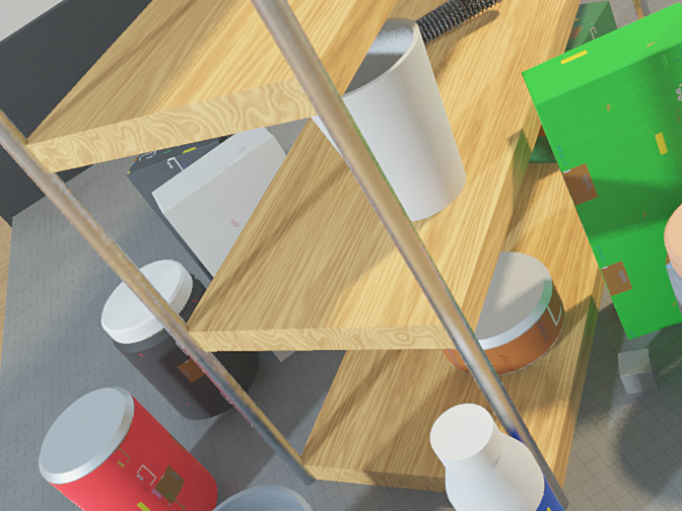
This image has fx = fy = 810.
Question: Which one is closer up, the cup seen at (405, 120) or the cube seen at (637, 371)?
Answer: The cup

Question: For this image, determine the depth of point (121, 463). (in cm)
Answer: About 50.8 cm

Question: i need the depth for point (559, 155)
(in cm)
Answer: About 42.9 cm

